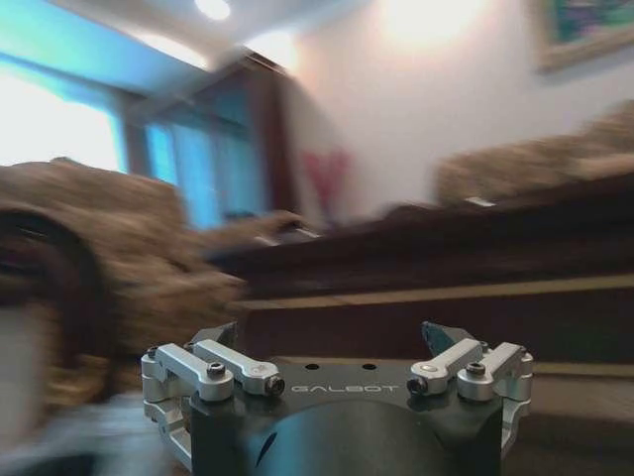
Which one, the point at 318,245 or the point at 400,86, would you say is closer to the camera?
the point at 318,245

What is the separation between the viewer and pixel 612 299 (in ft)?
1.279

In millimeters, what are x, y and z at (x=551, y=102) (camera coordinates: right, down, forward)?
(1380, -798, 2215)

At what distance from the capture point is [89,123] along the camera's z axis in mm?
3612

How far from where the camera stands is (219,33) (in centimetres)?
337.5

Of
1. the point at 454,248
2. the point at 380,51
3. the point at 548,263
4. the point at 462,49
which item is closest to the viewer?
the point at 548,263

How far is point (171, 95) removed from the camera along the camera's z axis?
11.057ft

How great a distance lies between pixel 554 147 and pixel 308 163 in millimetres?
1546

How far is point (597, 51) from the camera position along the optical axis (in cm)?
209.2

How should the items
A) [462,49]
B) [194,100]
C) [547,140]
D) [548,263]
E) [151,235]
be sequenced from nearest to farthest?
1. [548,263]
2. [151,235]
3. [547,140]
4. [462,49]
5. [194,100]

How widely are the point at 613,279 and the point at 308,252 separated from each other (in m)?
0.355

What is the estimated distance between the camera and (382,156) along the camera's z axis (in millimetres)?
2789

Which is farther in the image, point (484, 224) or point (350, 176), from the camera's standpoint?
point (350, 176)

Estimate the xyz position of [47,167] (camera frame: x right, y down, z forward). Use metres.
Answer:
(-1.012, -0.282, 1.466)

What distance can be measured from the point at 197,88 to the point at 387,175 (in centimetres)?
175.3

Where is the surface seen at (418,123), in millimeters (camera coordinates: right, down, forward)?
(727, -803, 2645)

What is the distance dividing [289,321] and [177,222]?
139.0cm

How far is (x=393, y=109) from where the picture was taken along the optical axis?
2.737 m

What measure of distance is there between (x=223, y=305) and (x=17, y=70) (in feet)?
11.032

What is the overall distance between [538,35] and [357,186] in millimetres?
1430

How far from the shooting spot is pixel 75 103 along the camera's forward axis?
3535 millimetres

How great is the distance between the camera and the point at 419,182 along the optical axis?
8.676ft
